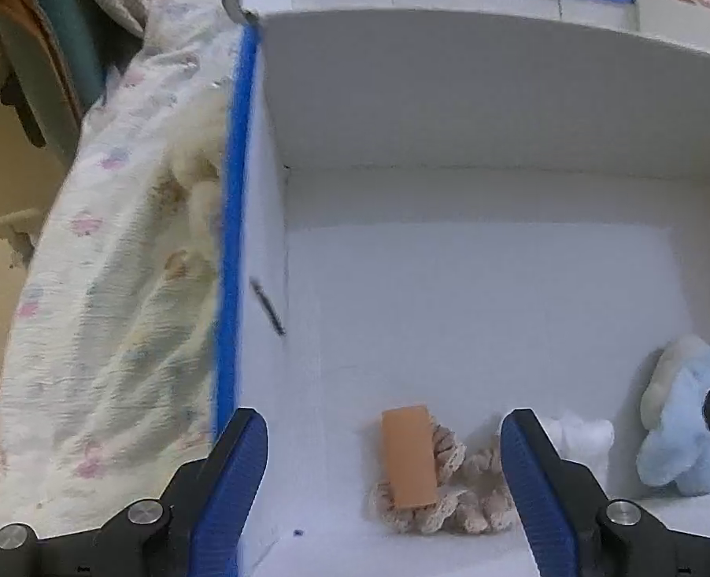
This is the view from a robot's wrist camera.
How far is the spot at pixel [697, 165] from me, looking through this camera?
1) 28.1 cm
2) 42.6 cm
3) 64.6 cm
4) 18.5 cm
1) 28.1 cm
Is it the case that the spot at pixel [169, 251] lies farther from the camera than the spot at pixel [242, 148]?
1) Yes
2) No
1) Yes
distance from the spot at pixel [697, 165] to the spot at pixel [169, 251]?
1) 38.3 cm
2) 57.1 cm
3) 25.7 cm
1) 38.3 cm
Depth reading at the spot at pixel [239, 486]?
1) 40.1 cm
2) 9.4 cm
3) 19.5 cm
2) 9.4 cm
I want to know how far the spot at pixel [314, 396] is from the camera.
1) 25.4 cm
2) 16.8 cm
1) 25.4 cm
Where along the depth axis is the spot at pixel [274, 227], counting from the camera?
1) 24.0 cm
2) 12.9 cm
1) 24.0 cm
Give me the range from the camera to the spot at pixel [412, 486].
1) 10.1 cm
2) 21.9 cm
3) 4.6 cm
2) 21.9 cm
